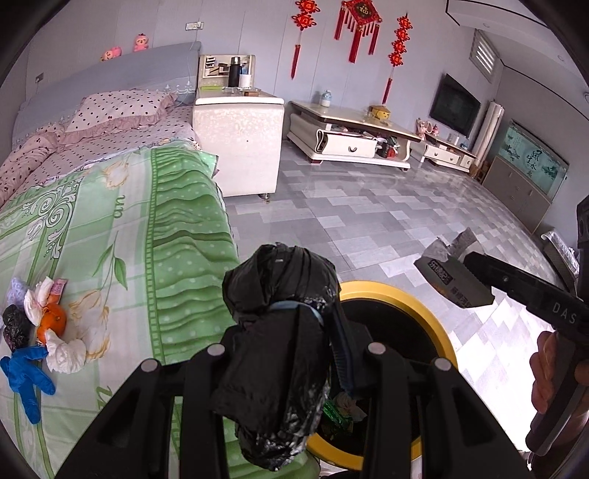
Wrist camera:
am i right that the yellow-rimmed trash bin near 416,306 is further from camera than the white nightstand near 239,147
No
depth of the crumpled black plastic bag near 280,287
3.9 inches
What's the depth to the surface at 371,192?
65.3 inches
